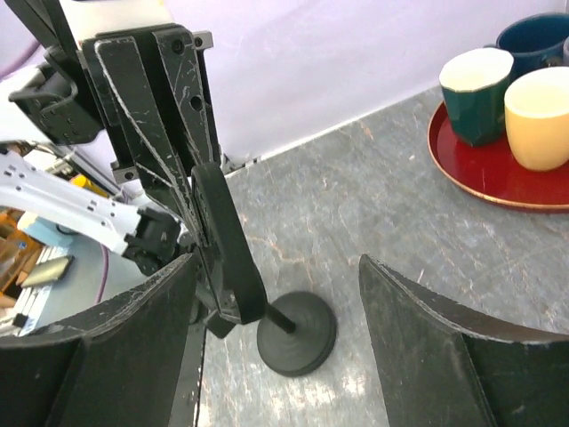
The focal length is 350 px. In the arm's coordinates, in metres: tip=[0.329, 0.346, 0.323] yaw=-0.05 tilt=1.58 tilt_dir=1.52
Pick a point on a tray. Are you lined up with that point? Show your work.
Tray: at (486, 171)
Spot straight below the gripper: (401, 409)
Error right in the image ≈ 0.181 m
Error up in the image ≈ 0.274 m
Image right, in the arm's axes = (cos(yaw), sin(yaw)) = (cos(-0.05), sin(-0.05)) = (0.999, -0.050)
Image up, in the arm's axes = (-sin(yaw), cos(yaw)) = (0.050, 0.999)
Move = error right × image right + error up × image up = 0.181 × (0.999, -0.050) + 0.274 × (0.050, 0.999) = (0.195, 0.265) m
Goal = tip + move = (0.329, 0.346) + (0.195, 0.265) = (0.524, 0.611) m
Length of the move = √(0.195² + 0.265²) = 0.329 m
Lined up (within 0.02 m)? 0.329 ≥ 0.02, so no
